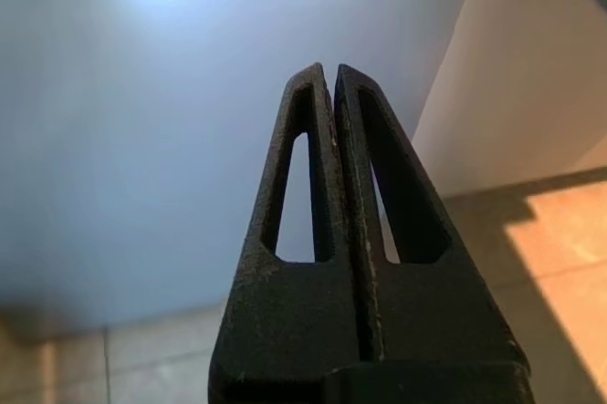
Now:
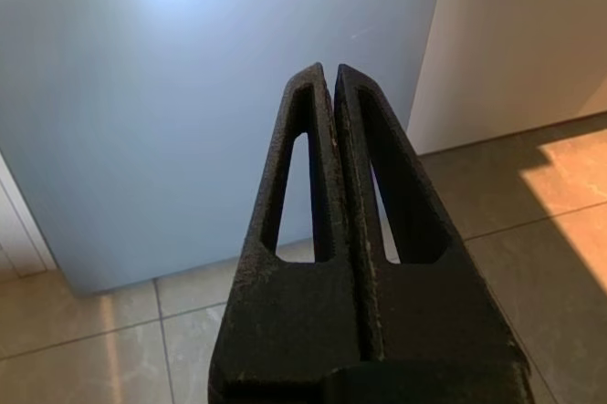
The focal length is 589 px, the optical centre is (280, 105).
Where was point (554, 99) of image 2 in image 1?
[548, 157]
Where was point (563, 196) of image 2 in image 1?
[547, 256]
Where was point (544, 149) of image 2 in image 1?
[530, 202]
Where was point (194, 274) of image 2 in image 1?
[148, 323]
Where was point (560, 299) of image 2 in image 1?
[538, 373]
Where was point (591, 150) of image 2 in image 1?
[577, 206]
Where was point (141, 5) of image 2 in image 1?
[101, 58]
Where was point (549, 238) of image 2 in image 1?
[530, 303]
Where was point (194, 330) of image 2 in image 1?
[144, 389]
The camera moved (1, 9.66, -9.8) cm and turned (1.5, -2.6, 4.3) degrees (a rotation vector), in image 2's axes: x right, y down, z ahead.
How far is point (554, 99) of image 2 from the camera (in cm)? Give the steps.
In image 1: (548, 157)
Lens distortion: small
Corrected for the turn = (548, 157) rotated by (-1.5, 2.6, -4.3) degrees = (585, 152)
Shift in y = 152 - 99 = 53 px
Pixels from centre = 152 - 105 = 47 px
Depth = (focal length · move down - pixels from centre · move ahead) / shift = (589 · 9.66 - 47 · (-9.8)) / 53 = (5689.74 - (-460.6)) / 53 = 6150.34 / 53 = 116.0 cm
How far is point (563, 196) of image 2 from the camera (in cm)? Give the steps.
In image 1: (547, 256)
Lens distortion: small
Corrected for the turn = (547, 256) rotated by (-1.5, 2.6, -4.3) degrees = (593, 254)
Shift in y = 254 - 196 = 58 px
Pixels from centre = 254 - 105 = 149 px
Depth = (focal length · move down - pixels from centre · move ahead) / shift = (589 · 9.66 - 149 · (-9.8)) / 58 = (5689.74 - (-1460.2)) / 58 = 7149.94 / 58 = 123.3 cm
